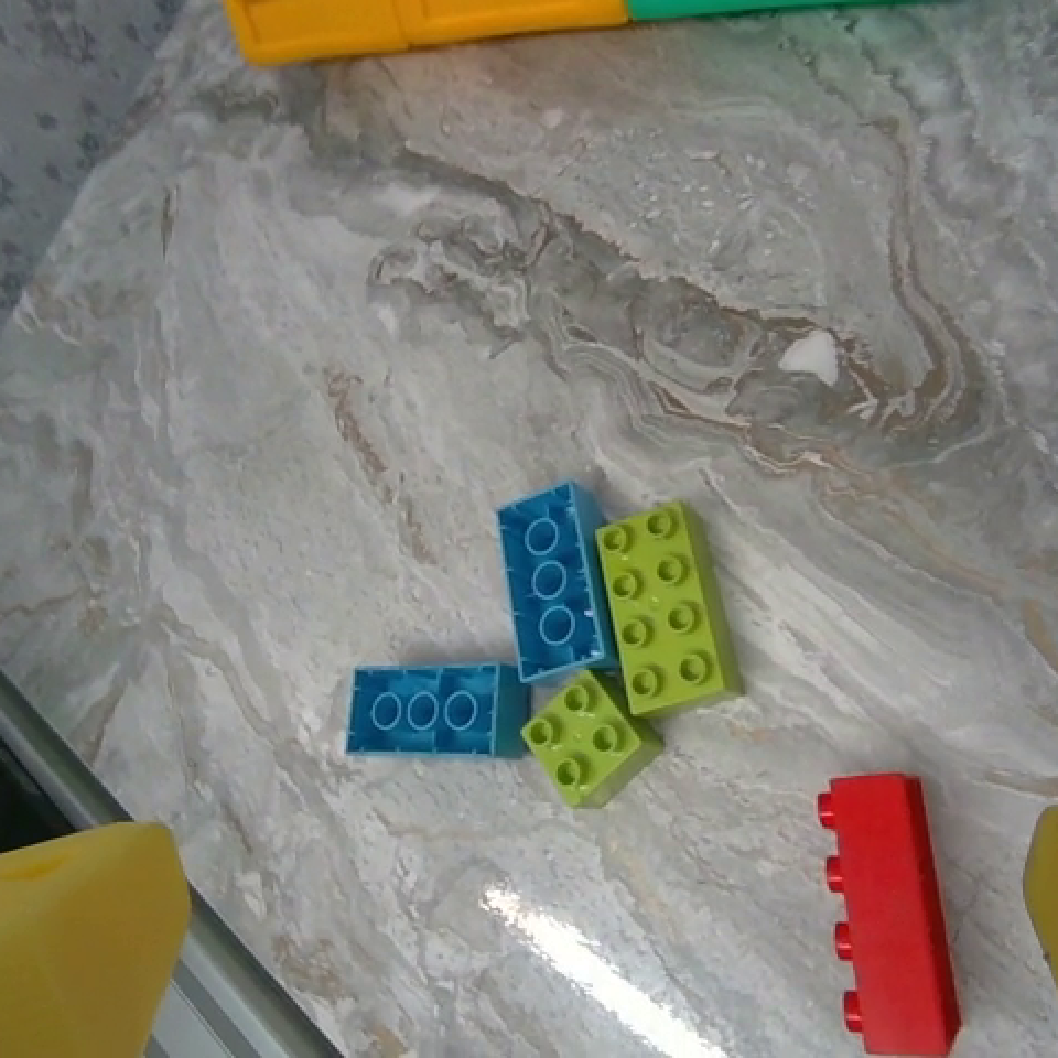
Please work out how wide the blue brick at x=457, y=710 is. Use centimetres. 3.1 centimetres
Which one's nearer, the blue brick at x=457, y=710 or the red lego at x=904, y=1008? the red lego
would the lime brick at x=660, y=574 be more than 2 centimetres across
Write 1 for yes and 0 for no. 1
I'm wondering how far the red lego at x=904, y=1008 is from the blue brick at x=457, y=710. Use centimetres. 16.3 centimetres
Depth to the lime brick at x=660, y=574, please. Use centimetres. 27.3 centimetres
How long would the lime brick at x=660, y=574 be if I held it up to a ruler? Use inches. 2.5 inches
